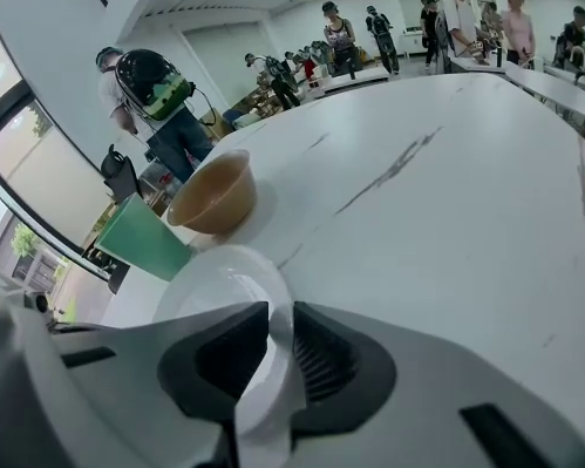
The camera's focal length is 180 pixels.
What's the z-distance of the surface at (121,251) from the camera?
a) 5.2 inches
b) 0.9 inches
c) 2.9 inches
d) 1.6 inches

a

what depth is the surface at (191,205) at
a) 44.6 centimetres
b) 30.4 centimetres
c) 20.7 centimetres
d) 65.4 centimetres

c

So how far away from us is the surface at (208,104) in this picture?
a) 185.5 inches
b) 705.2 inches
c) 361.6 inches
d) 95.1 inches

d

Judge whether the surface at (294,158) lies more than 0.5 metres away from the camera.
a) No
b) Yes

a

